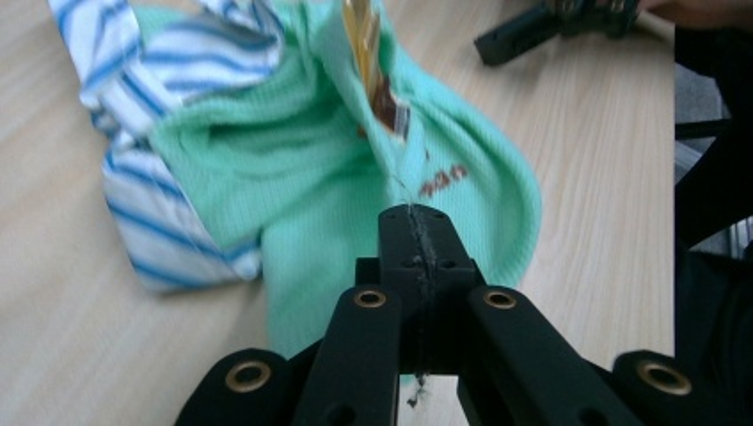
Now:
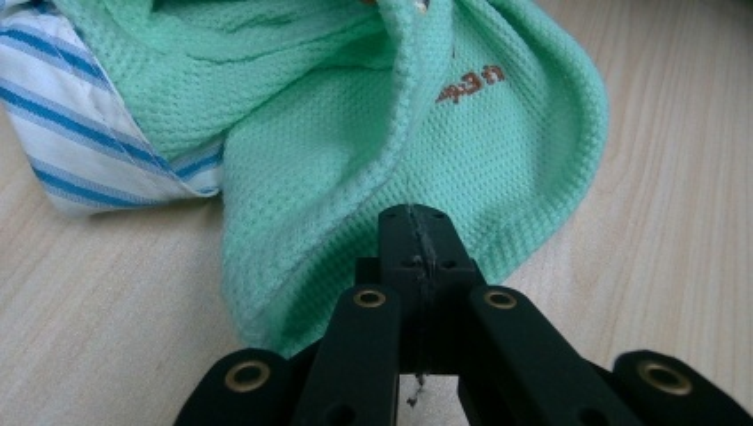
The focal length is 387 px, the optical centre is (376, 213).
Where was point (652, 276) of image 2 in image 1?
[584, 330]
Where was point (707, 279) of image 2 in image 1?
[628, 332]
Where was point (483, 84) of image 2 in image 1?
[451, 180]
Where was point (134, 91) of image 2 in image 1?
[200, 202]
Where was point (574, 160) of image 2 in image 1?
[520, 241]
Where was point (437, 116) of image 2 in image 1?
hidden
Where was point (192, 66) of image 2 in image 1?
[239, 181]
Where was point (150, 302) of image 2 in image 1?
[204, 358]
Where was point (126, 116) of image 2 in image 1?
[199, 223]
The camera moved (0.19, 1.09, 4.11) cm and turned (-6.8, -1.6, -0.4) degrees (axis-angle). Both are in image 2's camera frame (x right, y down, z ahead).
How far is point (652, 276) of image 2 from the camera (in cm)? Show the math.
In image 1: (584, 330)
Lens distortion: small
With the camera's turn undone = (584, 330) rotated by (6.8, 1.6, 0.4) degrees = (591, 284)
Parallax in x = 591 − 652 = -61 px
Pixels from centre = 591 − 376 = 215 px
Depth = (focal length × move right − pixels from centre × move ahead) / parallax = (387 × 0.19 − 215 × 4.11) / (-61) = (73.53 − 883.65) / (-61) = -810.12 / (-61) = 13.3 cm
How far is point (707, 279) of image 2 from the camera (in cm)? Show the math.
In image 1: (628, 332)
Lens distortion: small
With the camera's turn undone = (628, 332) rotated by (6.8, 1.6, 0.4) degrees = (635, 287)
Parallax in x = 635 − 707 = -72 px
Pixels from centre = 635 − 376 = 259 px
Depth = (focal length × move right − pixels from centre × move ahead) / parallax = (387 × 0.19 − 259 × 4.11) / (-72) = (73.53 − 1064.49) / (-72) = -990.96 / (-72) = 13.8 cm
